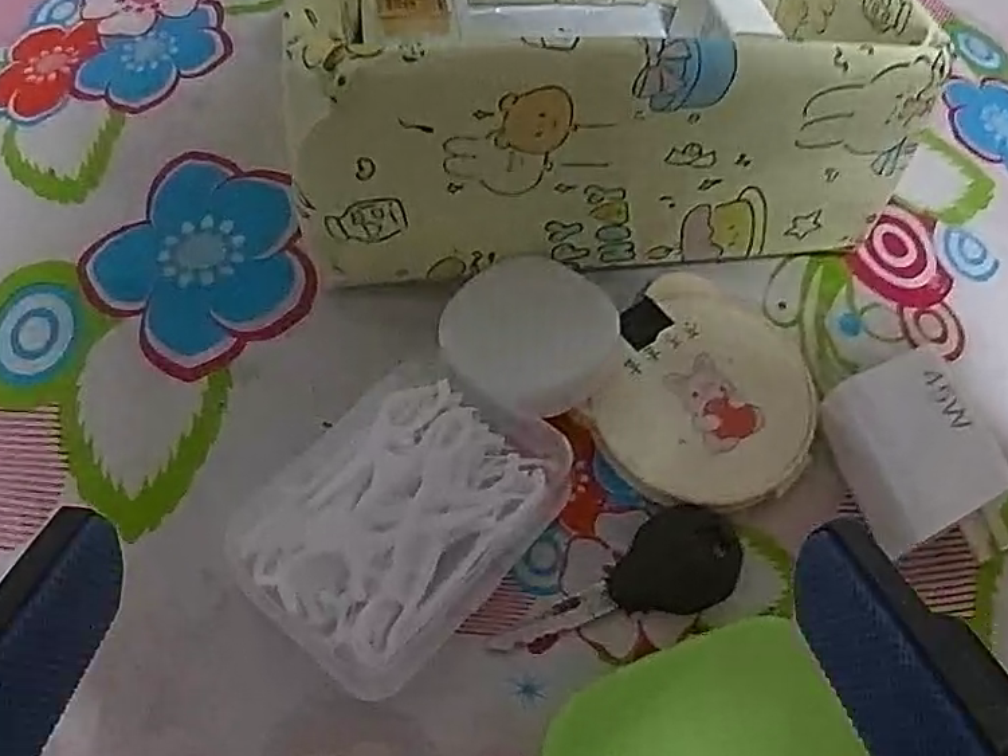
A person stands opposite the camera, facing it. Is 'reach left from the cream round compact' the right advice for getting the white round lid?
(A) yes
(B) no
B
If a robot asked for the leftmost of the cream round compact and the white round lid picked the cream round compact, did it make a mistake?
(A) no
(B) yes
B
